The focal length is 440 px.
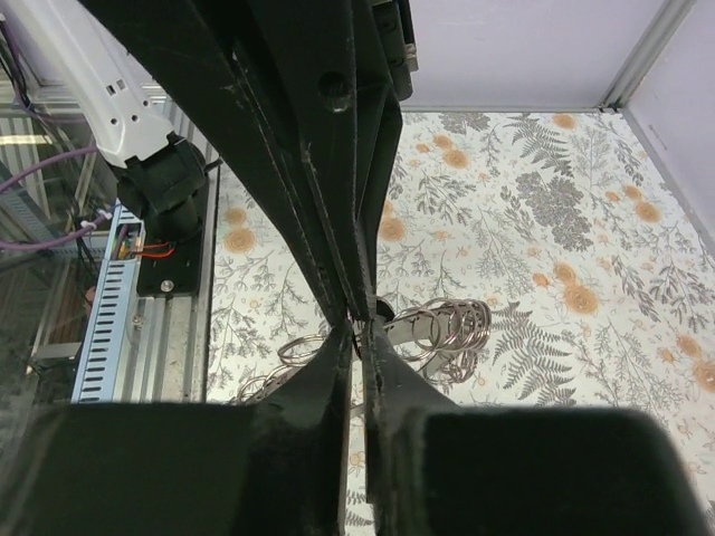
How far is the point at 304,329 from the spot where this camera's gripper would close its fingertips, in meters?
0.370

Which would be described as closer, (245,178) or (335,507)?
(335,507)

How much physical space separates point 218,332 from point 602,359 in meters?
0.458

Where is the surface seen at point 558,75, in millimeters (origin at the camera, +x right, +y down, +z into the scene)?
(356, -358, 785)

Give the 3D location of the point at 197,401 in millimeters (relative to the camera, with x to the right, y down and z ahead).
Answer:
(-180, 141, 478)

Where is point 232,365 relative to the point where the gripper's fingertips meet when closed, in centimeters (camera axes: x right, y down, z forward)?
(-14.1, 8.3, 33.1)

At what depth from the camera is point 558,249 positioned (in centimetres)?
60.9

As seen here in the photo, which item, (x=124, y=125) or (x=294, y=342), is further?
(x=294, y=342)

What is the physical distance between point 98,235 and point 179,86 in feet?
1.810

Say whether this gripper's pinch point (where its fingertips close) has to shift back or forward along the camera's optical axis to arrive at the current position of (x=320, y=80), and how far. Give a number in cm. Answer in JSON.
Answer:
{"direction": "back", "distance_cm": 5.0}

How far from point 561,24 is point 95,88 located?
0.689 meters

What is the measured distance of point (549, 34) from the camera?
715mm

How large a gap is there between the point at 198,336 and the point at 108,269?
14.7 cm

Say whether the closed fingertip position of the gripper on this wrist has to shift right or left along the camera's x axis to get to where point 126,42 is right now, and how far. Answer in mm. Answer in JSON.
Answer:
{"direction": "left", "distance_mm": 48}

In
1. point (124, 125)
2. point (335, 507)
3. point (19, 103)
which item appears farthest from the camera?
point (19, 103)

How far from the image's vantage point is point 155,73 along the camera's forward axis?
0.096 meters

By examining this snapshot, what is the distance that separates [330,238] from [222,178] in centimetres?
54.0

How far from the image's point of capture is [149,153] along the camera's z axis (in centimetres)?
43.2

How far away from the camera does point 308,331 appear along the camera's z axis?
1.673 feet

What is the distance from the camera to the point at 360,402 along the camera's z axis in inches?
3.28

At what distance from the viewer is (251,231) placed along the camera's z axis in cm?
57.6

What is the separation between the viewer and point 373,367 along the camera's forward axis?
102mm

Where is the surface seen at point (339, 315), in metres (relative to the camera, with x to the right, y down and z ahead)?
(-0.008, 0.014, 0.147)

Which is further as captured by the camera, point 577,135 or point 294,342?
point 577,135

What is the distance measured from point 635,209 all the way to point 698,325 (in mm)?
195

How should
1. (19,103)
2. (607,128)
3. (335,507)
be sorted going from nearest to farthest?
1. (335,507)
2. (19,103)
3. (607,128)

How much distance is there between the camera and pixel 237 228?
0.577 metres
